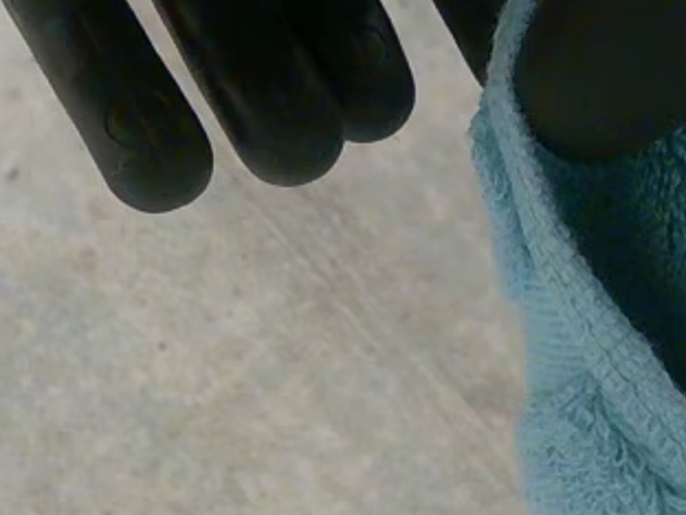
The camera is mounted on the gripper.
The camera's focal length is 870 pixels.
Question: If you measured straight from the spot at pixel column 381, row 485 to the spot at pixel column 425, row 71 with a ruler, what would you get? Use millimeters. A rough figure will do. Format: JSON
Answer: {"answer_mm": 342}

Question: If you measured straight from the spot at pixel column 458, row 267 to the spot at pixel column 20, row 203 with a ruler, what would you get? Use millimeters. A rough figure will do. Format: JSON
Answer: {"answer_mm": 348}

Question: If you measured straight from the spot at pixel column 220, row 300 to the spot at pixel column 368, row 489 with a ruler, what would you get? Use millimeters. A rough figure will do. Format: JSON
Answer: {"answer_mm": 189}

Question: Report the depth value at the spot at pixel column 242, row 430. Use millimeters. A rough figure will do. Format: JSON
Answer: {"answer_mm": 681}

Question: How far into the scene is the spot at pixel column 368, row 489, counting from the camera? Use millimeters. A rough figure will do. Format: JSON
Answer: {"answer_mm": 695}

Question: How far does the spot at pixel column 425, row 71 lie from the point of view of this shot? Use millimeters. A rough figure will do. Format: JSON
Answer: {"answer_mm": 728}

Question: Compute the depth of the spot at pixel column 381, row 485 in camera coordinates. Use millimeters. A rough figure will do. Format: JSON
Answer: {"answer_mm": 698}

